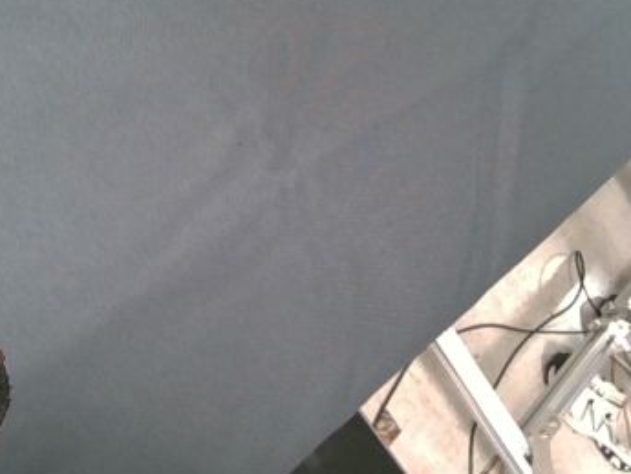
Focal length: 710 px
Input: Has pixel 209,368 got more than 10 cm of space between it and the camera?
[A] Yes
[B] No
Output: A
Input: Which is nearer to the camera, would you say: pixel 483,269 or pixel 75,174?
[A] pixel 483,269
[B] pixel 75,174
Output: B
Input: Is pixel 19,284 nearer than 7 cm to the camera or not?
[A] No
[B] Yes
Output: A
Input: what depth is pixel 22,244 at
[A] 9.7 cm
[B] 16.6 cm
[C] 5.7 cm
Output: B
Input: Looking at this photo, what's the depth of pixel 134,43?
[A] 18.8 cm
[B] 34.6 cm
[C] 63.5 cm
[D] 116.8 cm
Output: A
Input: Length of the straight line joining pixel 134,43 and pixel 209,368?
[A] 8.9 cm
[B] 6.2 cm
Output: A
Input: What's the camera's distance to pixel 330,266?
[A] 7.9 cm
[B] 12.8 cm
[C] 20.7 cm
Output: C
